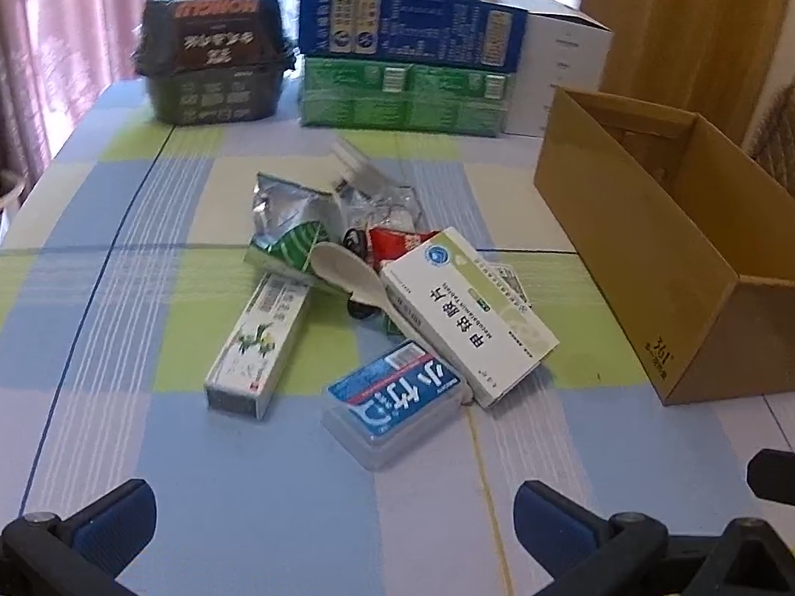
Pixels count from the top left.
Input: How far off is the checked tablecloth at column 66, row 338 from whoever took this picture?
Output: roughly 393 mm
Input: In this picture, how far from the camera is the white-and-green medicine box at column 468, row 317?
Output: roughly 368 mm
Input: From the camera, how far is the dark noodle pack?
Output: roughly 579 mm
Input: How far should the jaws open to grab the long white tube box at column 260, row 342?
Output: roughly 42 mm
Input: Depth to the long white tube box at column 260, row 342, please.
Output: roughly 365 mm
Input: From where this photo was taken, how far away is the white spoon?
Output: roughly 400 mm
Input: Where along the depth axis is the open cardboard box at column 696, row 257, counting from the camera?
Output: roughly 327 mm
